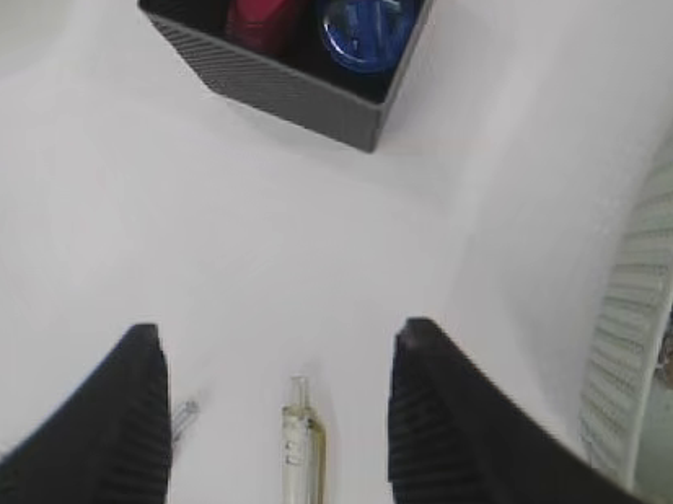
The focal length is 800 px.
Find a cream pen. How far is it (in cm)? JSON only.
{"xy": [302, 481], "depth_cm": 29.9}
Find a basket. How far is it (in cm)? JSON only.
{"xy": [672, 248], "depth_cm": 22.1}
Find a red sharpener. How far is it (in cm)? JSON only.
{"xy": [268, 2], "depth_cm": 27.8}
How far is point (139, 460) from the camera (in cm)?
9.7
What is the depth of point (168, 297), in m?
0.316
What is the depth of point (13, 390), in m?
0.318
